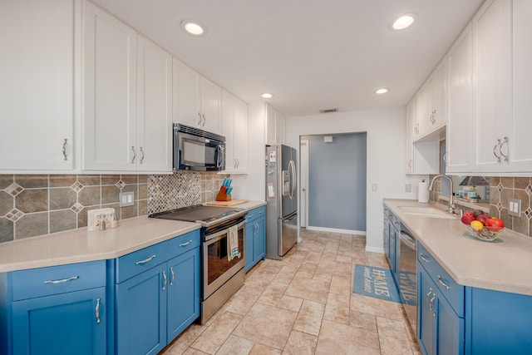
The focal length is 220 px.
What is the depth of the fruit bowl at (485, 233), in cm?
139.0
